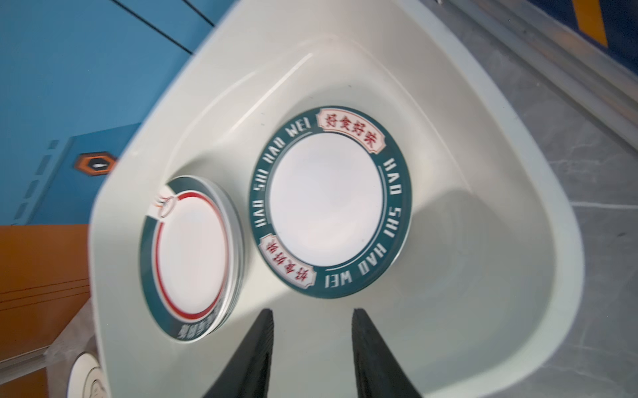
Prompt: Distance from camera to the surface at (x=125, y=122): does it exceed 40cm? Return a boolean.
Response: False

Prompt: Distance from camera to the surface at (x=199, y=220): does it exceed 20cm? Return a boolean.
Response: True

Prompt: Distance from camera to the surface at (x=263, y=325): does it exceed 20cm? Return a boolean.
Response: False

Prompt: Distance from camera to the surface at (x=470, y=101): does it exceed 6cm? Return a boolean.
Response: True

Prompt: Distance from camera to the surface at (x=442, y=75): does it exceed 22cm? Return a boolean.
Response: False

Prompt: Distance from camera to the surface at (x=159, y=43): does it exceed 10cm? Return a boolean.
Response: True

